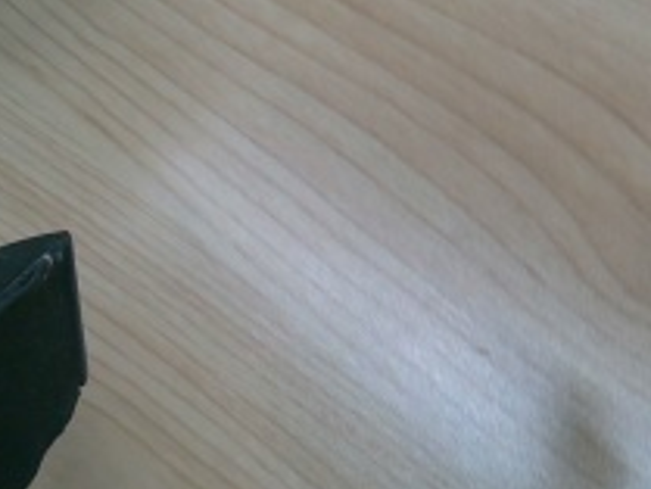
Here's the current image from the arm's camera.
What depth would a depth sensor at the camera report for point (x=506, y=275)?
roughly 13.8 cm
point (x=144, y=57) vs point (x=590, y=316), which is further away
point (x=144, y=57)
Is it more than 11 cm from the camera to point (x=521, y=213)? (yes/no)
yes
